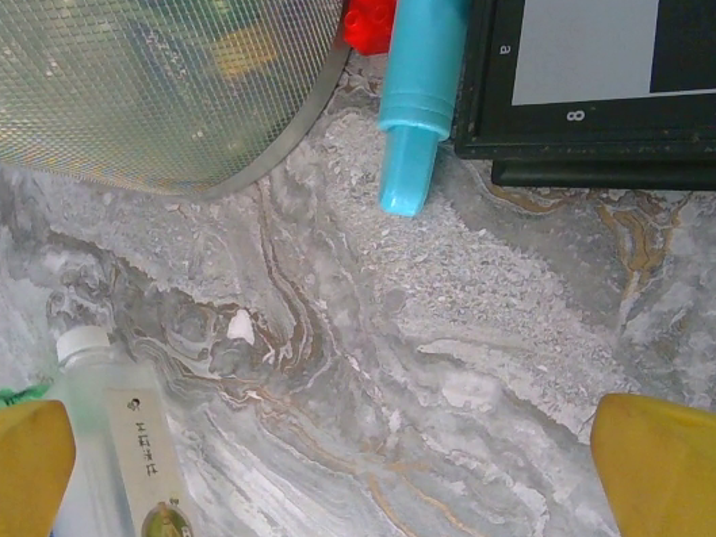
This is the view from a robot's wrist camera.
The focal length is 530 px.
Input: Suppose the white-capped bottle at pixel (126, 497) and the red block at pixel (370, 16) swapped spots. In the image, which side of the white-capped bottle at pixel (126, 497) would the red block at pixel (370, 16) then be on: right or left?
Output: Left.
Input: If the picture were mirrored top-to-bottom, would the white-capped bottle at pixel (126, 497) then sit nearer the top edge than the red block at pixel (370, 16)?
Output: Yes.
Input: Scanning the image like a line of Arabic text, which would you come to first, the red block at pixel (370, 16) or the white-capped bottle at pixel (126, 497)?
Output: The red block.
